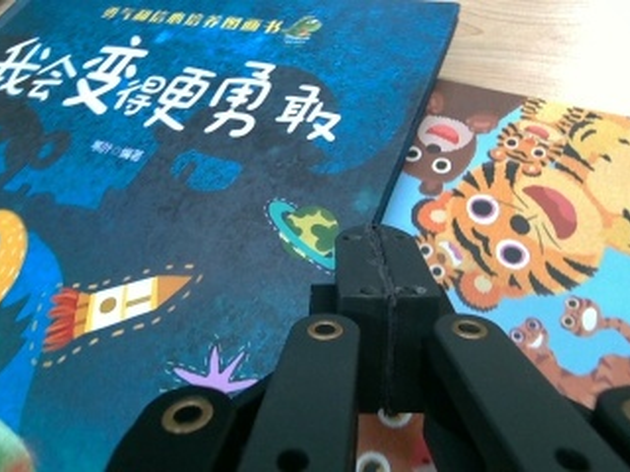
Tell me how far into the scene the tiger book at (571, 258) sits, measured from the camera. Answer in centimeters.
~10.4 centimeters
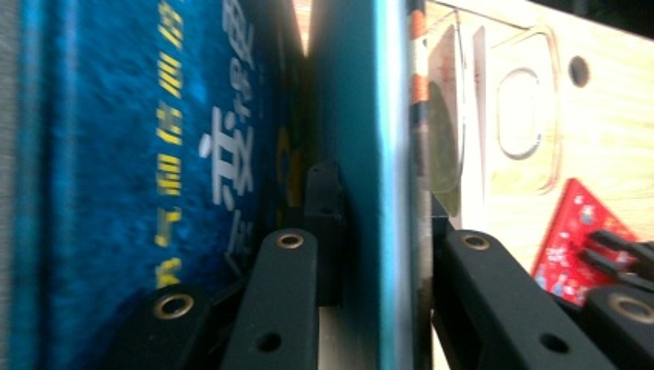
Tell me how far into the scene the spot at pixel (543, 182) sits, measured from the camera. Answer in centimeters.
~46.9 centimeters
